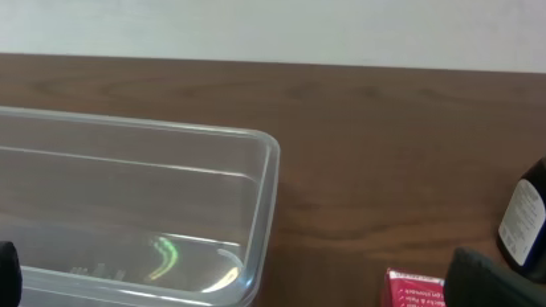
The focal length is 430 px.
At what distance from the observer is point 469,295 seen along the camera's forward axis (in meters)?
0.09

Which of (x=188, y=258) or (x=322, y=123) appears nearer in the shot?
(x=188, y=258)

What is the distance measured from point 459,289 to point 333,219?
0.856ft

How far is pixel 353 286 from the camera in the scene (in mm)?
306

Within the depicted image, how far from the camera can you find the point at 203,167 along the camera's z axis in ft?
0.95

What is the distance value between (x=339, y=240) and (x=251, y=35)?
33.2 cm

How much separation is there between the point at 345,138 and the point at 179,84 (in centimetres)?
22.4

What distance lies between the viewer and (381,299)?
0.978 feet

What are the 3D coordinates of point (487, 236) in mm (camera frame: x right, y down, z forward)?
(163, 63, 350)

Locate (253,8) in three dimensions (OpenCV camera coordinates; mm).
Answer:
(-25, -189, 548)

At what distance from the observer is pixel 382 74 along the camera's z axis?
582 millimetres

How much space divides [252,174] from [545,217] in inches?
7.33

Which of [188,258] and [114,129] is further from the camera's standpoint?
[188,258]

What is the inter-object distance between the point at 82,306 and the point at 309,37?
1.501 feet

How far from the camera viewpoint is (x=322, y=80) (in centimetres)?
56.1

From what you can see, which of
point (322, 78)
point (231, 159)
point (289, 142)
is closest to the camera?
point (231, 159)

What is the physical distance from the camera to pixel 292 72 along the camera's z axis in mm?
576

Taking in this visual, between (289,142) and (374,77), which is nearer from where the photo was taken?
(289,142)

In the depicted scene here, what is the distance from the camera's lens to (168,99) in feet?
1.65

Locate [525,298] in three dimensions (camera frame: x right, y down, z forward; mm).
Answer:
(42, 24, 78)

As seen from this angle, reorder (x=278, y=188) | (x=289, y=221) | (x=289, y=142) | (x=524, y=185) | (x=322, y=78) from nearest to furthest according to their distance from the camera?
(x=524, y=185), (x=289, y=221), (x=278, y=188), (x=289, y=142), (x=322, y=78)

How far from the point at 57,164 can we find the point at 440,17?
0.48 m

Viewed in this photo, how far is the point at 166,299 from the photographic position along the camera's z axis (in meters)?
0.18
